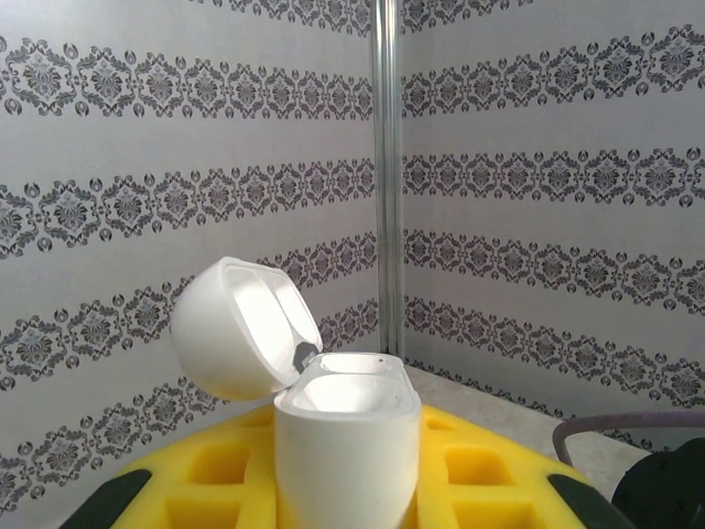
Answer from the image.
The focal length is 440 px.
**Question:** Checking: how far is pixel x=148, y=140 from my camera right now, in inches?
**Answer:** 19.9 inches.

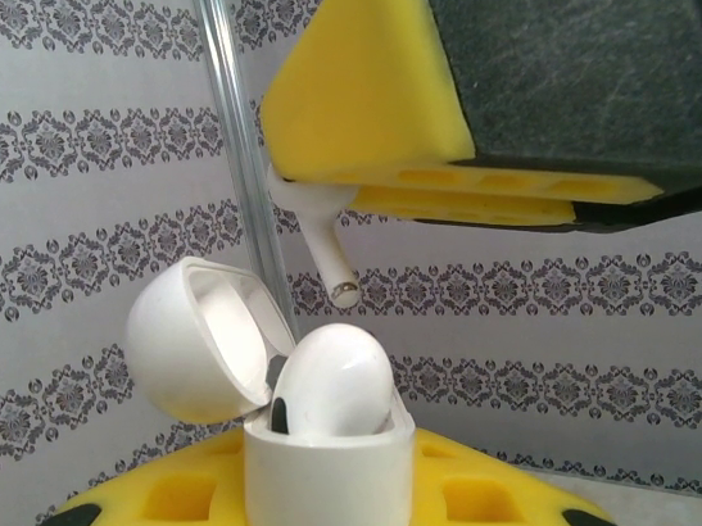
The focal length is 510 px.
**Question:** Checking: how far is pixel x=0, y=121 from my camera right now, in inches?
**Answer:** 19.1 inches.

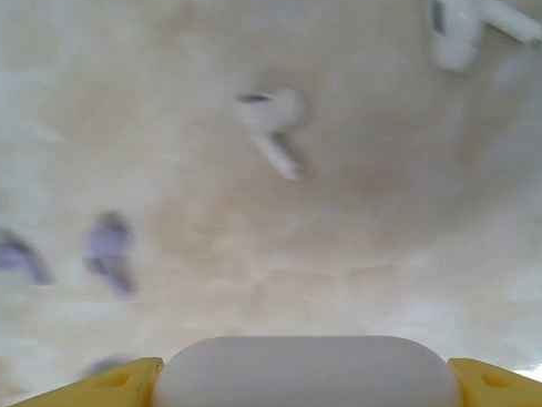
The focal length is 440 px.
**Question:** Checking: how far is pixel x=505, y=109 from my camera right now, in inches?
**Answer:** 5.1 inches.

